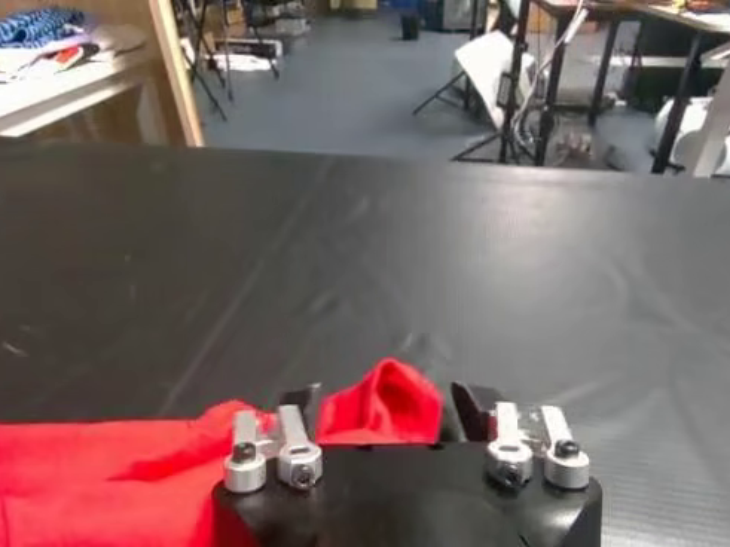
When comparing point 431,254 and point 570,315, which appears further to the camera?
point 431,254

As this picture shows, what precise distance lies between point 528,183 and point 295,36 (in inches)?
219.42

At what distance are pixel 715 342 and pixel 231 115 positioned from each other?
3.420m

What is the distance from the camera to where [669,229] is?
1.188ft

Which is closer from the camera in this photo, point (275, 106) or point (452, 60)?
point (275, 106)

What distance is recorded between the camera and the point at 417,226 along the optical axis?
0.377m

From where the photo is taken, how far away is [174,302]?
30.8 centimetres

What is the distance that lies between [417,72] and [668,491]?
14.140 ft

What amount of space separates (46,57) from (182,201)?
66.1 cm

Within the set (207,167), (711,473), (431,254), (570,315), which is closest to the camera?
(711,473)

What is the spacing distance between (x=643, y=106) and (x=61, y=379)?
3713mm

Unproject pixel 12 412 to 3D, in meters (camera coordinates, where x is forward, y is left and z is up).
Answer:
(0.238, 0.174, -0.069)

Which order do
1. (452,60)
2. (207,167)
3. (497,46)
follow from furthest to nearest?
(452,60) > (497,46) > (207,167)

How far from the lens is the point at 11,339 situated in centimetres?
28.3

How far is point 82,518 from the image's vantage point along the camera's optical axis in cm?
18.3

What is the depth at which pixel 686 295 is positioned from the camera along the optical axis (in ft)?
0.985

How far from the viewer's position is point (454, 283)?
317 millimetres

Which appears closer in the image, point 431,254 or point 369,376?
point 369,376

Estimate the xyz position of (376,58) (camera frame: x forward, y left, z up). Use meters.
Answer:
(4.574, -0.110, 1.991)

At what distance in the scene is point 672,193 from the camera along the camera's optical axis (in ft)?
1.339

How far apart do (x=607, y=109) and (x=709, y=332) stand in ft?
11.043

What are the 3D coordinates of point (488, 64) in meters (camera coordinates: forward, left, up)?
(2.892, -0.726, 1.226)

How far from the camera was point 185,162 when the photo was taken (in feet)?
1.611
